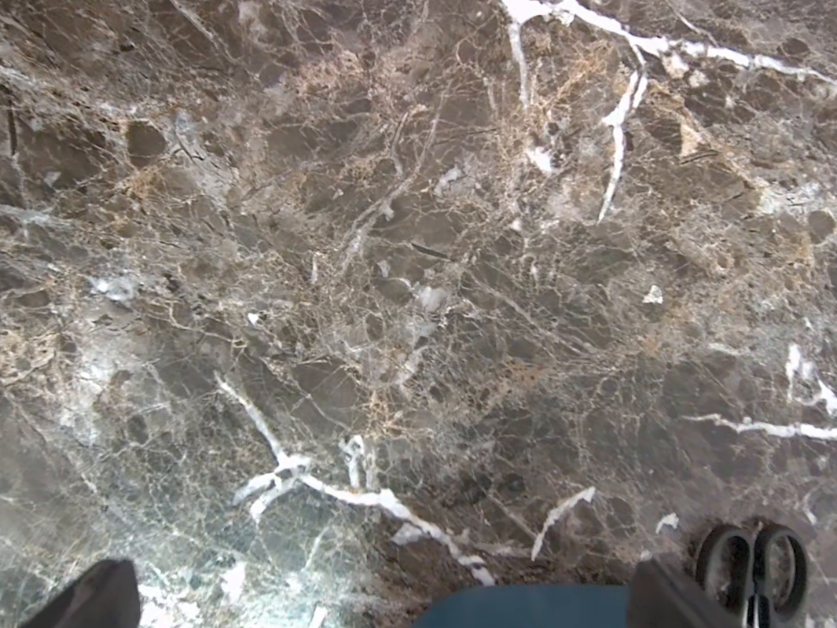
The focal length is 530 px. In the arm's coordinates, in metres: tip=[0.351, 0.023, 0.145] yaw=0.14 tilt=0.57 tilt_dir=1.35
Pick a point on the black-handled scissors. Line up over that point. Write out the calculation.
Black-handled scissors: at (761, 600)
Going straight down, the gripper lands at: (313, 437)
Offset right in the image ≈ 0.216 m
Offset up in the image ≈ -0.082 m
Image right, in the arm's axes = (cos(yaw), sin(yaw)) = (cos(0.14), sin(0.14)) = (0.990, 0.140)
Image up, in the arm's axes = (-sin(yaw), cos(yaw)) = (-0.140, 0.990)
Move = offset right * image right + offset up * image up = 0.216 * (0.990, 0.140) + (-0.082) * (-0.140, 0.990) = (0.225, -0.051) m
Goal = tip + move = (0.351, 0.023) + (0.225, -0.051) = (0.576, -0.028) m
Distance to move = sqrt(0.225^2 + (-0.051)^2) = 0.231 m
Already lined up (within 0.02 m)? 0.231 >= 0.02, so no
